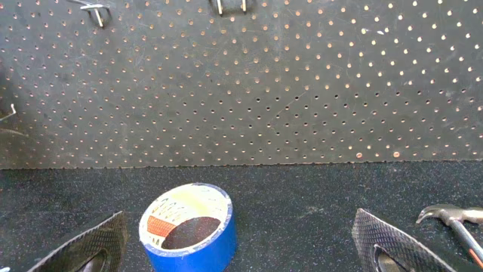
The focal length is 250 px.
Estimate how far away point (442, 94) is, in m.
0.30
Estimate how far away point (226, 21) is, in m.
0.29
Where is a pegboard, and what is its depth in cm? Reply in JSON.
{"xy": [300, 81], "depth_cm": 31.3}
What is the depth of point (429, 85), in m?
0.30
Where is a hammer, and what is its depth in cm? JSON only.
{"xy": [453, 215], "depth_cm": 25.0}
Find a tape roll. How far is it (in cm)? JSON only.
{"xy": [186, 224], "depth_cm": 28.8}
